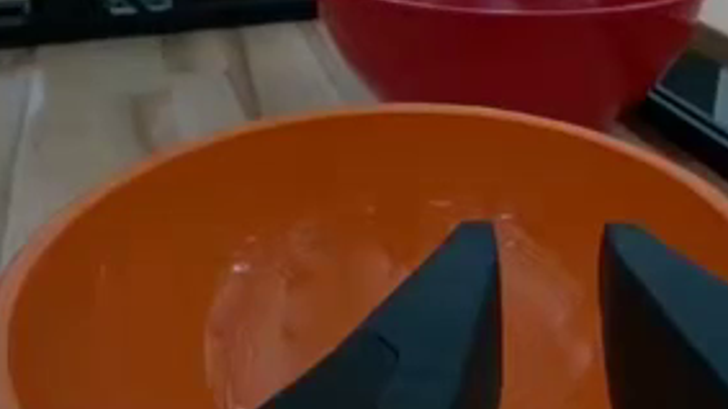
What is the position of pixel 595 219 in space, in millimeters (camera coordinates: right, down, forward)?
(86, 6, 303)

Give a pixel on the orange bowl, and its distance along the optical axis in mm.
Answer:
[255,253], 325 mm

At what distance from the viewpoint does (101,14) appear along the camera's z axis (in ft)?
2.351

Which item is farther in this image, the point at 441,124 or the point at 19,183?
the point at 19,183

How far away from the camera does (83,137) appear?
55.3cm

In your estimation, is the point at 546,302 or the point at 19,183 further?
the point at 19,183

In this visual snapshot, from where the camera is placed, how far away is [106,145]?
0.540 metres

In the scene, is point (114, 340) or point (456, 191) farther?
point (456, 191)

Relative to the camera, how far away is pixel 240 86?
62.1cm

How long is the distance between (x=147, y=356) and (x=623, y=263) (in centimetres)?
21.4

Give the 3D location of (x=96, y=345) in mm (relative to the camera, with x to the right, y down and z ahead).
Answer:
(-77, 41, 261)

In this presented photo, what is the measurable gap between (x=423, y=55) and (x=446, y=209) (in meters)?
0.117

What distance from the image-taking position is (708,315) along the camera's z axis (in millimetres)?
77

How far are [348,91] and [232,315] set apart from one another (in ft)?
1.055

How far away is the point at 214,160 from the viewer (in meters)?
0.313

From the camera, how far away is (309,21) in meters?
0.756

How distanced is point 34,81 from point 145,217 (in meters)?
0.398

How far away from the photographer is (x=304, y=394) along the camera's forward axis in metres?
0.066
